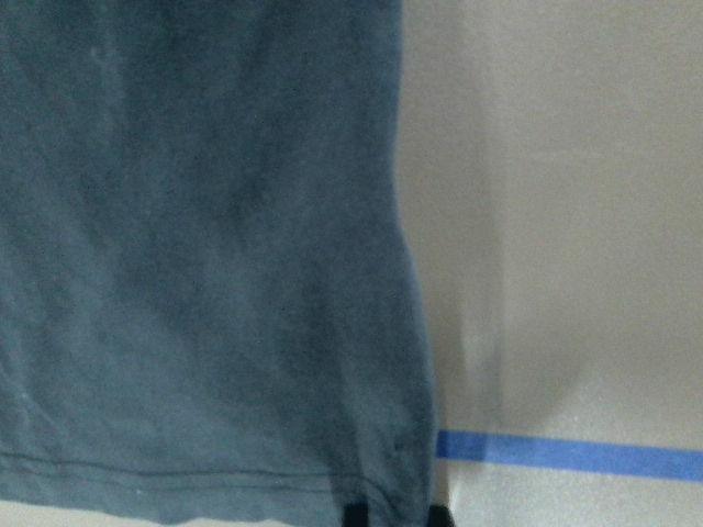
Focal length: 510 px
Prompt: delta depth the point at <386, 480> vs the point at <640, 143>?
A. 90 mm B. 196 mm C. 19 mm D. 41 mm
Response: D.

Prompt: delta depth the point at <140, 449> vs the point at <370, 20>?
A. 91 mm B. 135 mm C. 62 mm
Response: C.

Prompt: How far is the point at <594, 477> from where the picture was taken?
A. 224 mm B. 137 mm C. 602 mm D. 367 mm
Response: B.

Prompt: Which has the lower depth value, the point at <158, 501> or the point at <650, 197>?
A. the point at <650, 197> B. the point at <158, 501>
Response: A.

